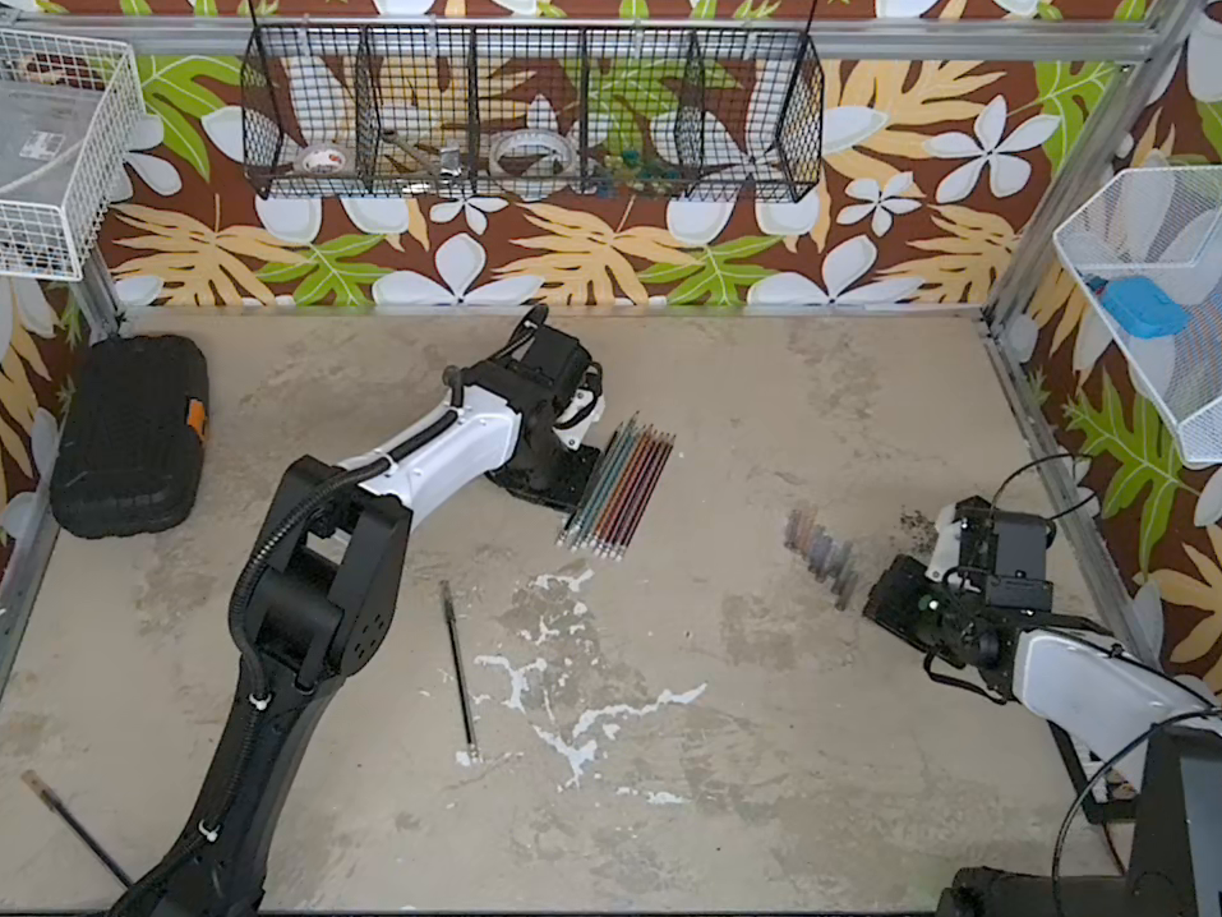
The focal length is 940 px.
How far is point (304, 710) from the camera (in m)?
0.628
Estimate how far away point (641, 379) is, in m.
1.169
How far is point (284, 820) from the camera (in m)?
0.834
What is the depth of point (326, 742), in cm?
87.7
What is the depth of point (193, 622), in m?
0.967
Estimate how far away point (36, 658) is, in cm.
93.8
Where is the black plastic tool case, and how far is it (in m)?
(132, 443), 1.019 m
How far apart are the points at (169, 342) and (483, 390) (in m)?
0.512
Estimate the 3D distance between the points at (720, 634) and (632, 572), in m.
0.110
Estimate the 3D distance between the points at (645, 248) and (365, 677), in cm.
72.2
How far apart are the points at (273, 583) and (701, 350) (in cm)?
73.2
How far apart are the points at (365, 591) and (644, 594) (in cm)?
45.4
